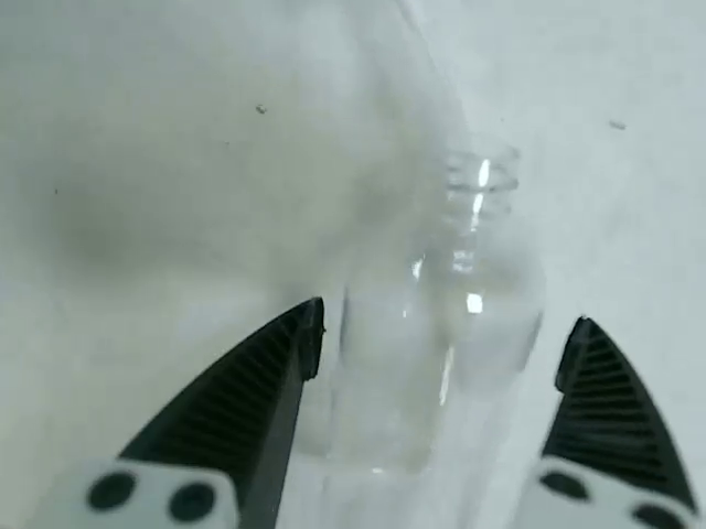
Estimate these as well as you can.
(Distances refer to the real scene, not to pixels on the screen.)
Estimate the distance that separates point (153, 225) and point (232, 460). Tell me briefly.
About 76mm, straight-line.
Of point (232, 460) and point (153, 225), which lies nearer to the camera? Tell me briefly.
Point (232, 460) is closer to the camera.
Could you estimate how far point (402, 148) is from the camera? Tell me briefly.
The depth is 126mm.
